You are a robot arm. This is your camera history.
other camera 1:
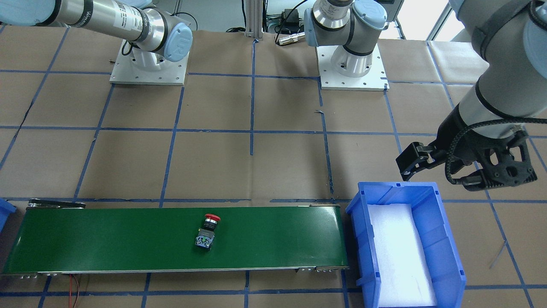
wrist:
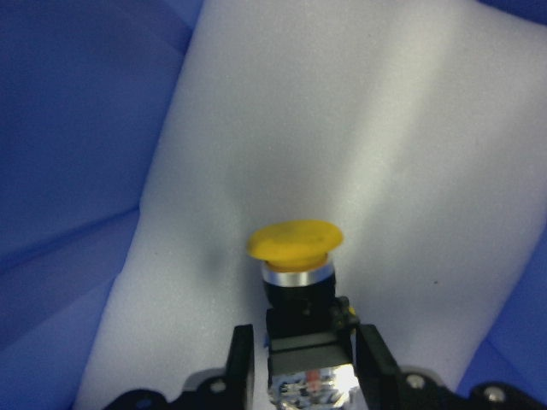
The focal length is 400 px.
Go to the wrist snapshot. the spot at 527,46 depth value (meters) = 0.17
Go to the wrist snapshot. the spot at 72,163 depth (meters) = 0.12
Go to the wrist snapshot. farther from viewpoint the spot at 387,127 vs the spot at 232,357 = spot at 387,127
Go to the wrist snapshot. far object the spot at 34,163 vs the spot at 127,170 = spot at 127,170
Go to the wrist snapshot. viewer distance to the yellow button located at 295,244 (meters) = 0.16
